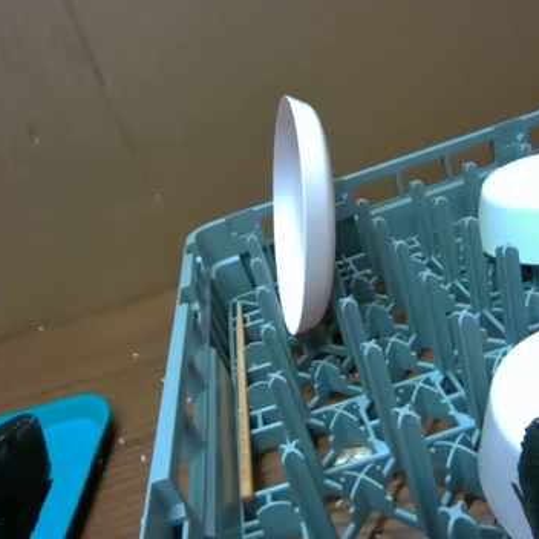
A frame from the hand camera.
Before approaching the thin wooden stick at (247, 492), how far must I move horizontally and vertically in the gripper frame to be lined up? Move the gripper 2.1 centimeters to the left and 17.0 centimeters down.
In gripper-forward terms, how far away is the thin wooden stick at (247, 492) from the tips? Around 13.4 centimeters forward.
